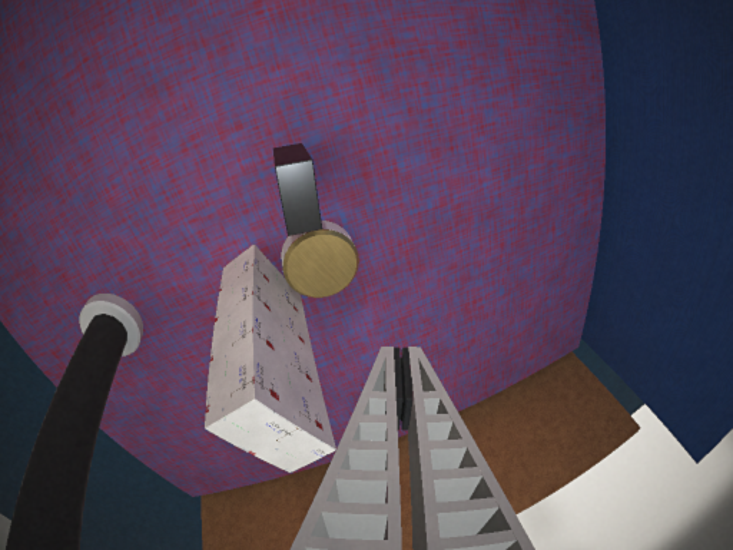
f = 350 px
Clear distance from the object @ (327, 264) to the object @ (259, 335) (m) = 0.007
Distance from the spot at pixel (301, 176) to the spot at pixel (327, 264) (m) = 0.129
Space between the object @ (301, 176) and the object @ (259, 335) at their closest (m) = 0.057
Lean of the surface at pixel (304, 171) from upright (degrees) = 90
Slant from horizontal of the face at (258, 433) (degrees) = 0
